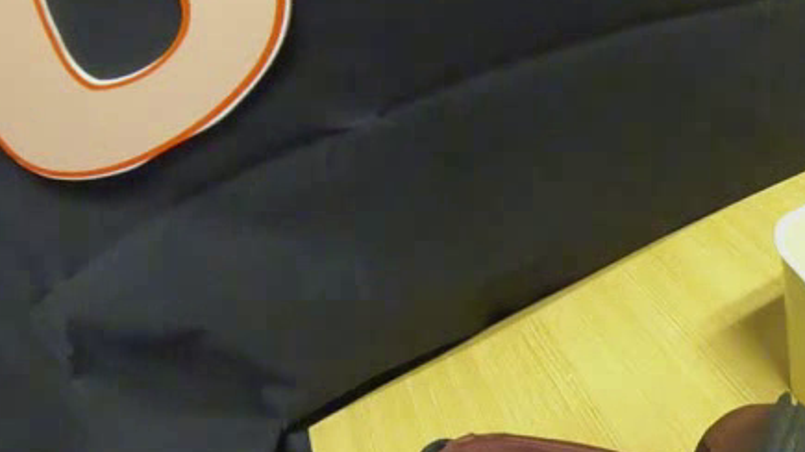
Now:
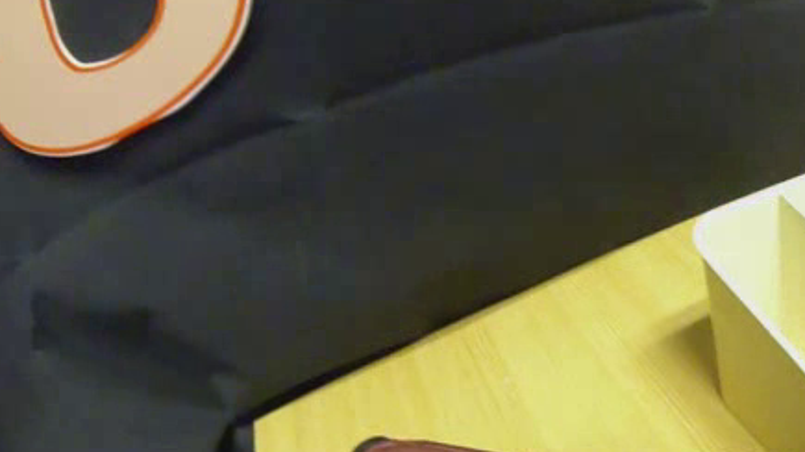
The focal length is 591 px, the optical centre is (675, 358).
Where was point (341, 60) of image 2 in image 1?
[393, 63]
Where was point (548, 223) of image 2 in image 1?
[606, 216]
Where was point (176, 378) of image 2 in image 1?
[227, 393]
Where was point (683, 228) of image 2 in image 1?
[734, 213]
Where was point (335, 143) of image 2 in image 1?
[390, 149]
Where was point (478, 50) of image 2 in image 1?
[538, 48]
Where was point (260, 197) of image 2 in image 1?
[311, 208]
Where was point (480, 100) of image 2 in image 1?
[540, 99]
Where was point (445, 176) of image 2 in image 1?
[504, 177]
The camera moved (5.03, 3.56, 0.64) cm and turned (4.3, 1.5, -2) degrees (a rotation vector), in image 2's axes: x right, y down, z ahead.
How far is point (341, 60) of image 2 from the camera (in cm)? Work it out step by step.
Same point in image 1: (393, 63)
Lens distortion: too large to triangulate
Depth by eye ≈ 32.9 cm
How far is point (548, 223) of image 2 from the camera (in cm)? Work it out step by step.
Same point in image 1: (606, 216)
Lens distortion: too large to triangulate
Depth by eye ≈ 58.7 cm
